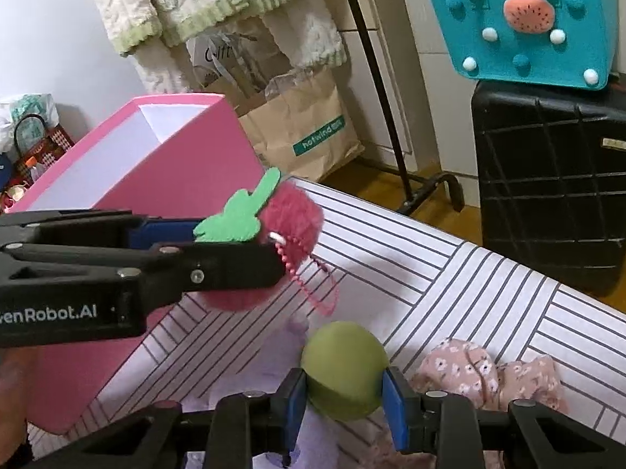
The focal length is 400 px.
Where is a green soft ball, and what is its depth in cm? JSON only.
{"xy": [343, 367], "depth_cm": 14.0}
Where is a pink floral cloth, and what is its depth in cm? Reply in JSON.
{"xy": [478, 378], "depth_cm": 16.2}
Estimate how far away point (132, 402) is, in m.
0.25
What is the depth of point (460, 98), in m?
0.89
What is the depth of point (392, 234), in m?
0.28
